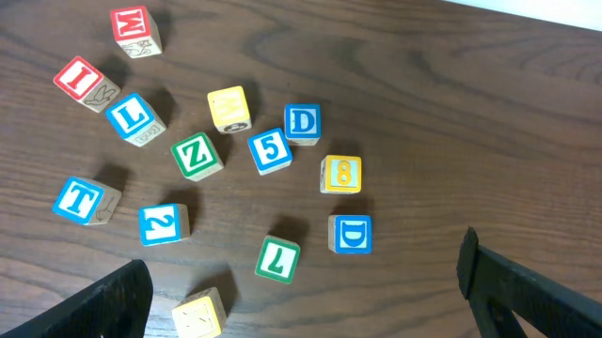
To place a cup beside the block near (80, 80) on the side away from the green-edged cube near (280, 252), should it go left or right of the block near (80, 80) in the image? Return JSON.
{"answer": "left"}
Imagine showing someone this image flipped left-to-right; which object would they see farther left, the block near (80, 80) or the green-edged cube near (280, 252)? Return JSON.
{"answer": "the green-edged cube"}
